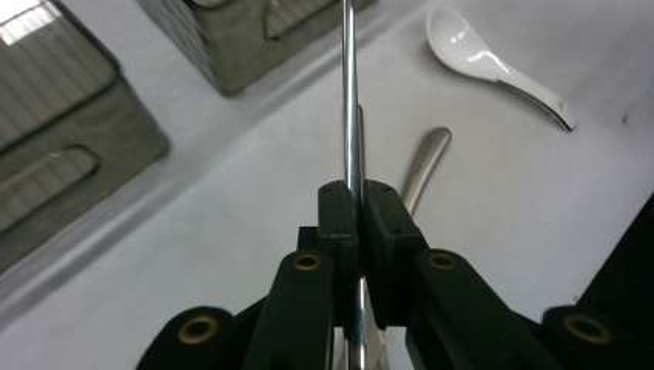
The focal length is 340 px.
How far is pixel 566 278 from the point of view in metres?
0.214

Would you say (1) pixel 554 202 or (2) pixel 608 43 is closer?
(1) pixel 554 202

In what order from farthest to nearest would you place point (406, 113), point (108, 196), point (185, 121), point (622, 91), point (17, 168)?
point (622, 91), point (406, 113), point (185, 121), point (108, 196), point (17, 168)

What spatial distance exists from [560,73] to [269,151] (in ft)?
0.779

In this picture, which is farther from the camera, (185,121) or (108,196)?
(185,121)

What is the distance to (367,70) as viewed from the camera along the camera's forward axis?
0.795 feet

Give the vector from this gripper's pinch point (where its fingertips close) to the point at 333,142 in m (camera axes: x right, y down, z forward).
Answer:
(-0.005, -0.036, 0.109)

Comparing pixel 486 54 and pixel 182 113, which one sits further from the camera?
pixel 486 54

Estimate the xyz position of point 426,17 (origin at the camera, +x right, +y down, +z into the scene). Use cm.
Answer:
(7.9, -13.3, 26.3)

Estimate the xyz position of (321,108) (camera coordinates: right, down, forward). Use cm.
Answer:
(-0.4, -5.2, 22.9)

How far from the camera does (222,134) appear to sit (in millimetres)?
215

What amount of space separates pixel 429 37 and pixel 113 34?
0.221 meters

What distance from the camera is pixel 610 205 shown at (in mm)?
234

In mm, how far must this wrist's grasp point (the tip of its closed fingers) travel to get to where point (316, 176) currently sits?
103

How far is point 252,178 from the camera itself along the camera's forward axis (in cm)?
20.9

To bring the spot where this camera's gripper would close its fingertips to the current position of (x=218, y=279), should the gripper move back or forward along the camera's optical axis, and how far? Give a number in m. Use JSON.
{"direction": "forward", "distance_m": 0.076}

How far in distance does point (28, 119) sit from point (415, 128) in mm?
206

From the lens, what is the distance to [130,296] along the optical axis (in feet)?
0.595

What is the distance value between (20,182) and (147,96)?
9.8cm

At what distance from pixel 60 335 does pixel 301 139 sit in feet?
0.556

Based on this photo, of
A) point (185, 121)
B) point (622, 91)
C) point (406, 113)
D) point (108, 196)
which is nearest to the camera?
point (108, 196)

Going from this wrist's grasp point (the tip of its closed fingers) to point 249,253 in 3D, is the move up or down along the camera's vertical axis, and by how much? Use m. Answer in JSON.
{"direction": "down", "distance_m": 0.032}

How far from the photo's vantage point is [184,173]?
0.672 ft

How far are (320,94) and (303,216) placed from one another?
0.086 m

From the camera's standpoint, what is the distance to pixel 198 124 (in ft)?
0.705

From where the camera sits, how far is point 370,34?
0.252 meters

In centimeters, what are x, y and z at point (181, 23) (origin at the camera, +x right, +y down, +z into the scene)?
(-8.1, -8.9, 18.4)
